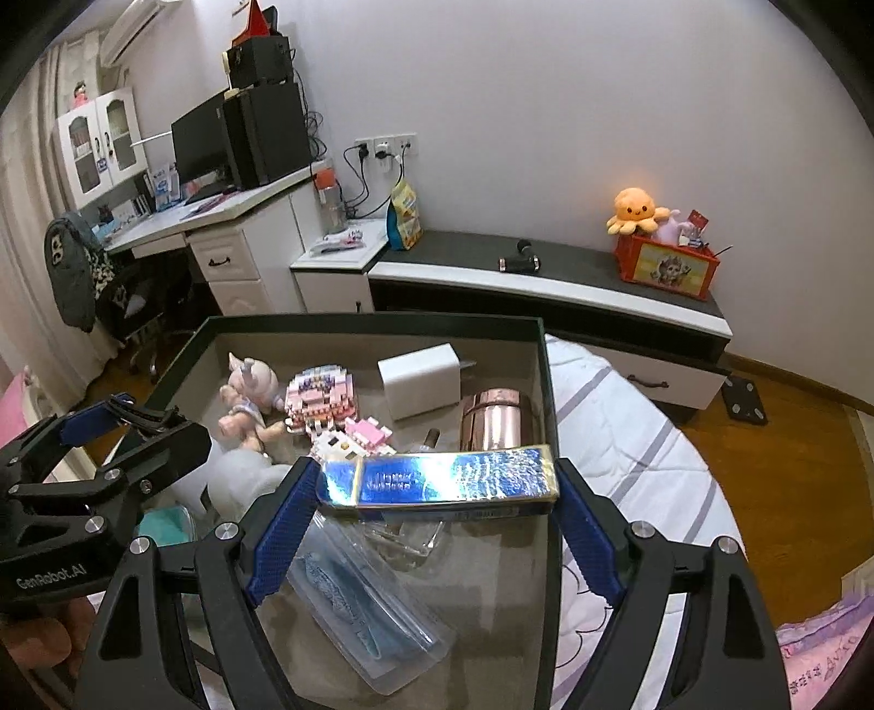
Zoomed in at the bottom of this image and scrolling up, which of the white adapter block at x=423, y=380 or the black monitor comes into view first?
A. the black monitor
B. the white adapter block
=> B
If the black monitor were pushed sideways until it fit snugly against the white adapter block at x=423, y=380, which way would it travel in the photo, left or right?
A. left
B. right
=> B
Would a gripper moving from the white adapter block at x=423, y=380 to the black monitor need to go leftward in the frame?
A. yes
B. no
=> A
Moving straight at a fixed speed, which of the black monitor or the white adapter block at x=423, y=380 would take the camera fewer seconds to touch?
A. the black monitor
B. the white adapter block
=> B
